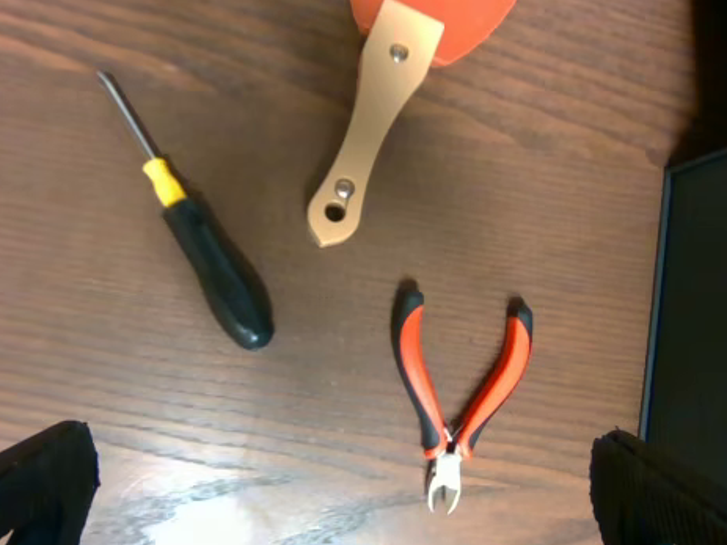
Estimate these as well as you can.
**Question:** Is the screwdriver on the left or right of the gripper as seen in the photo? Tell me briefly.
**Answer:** left

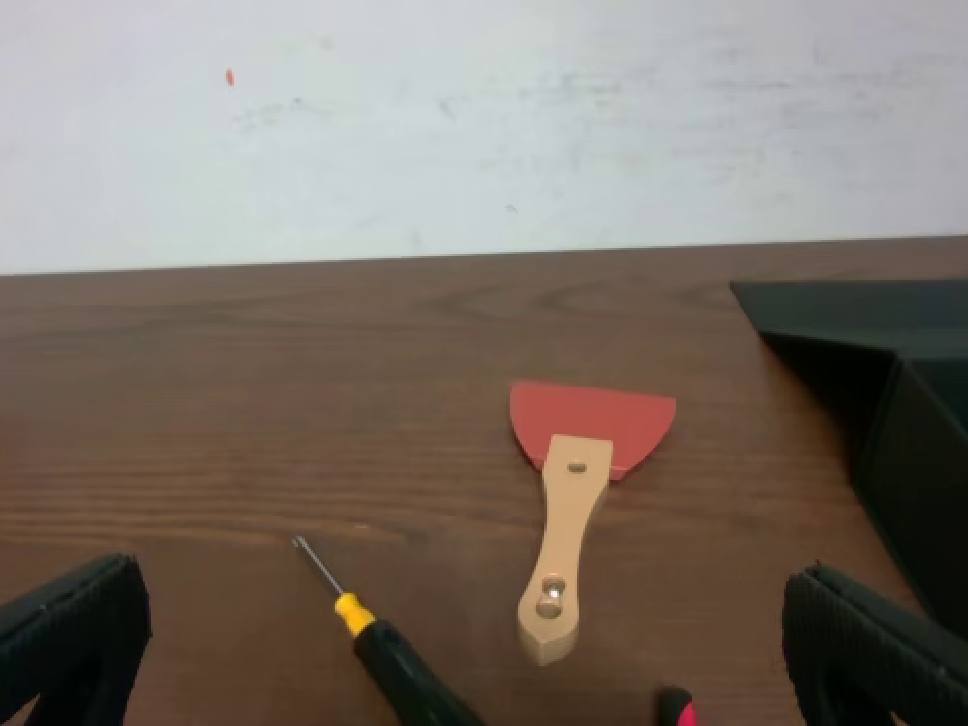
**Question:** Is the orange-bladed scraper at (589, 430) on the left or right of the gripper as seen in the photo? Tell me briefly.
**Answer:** right

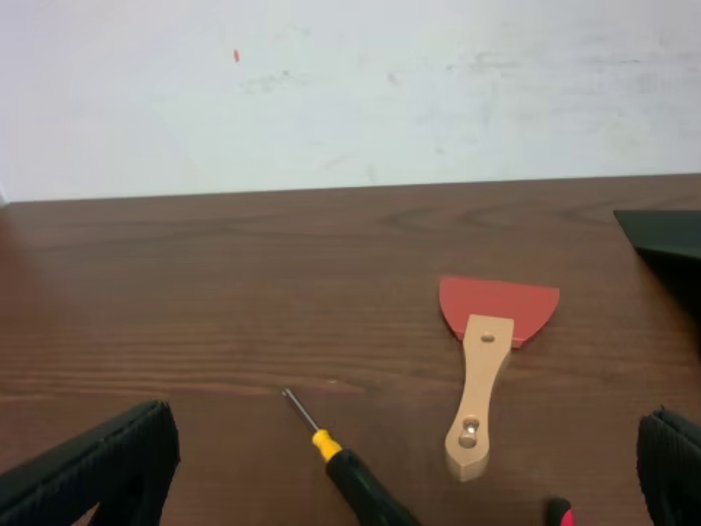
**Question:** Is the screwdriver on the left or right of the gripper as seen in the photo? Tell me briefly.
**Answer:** left

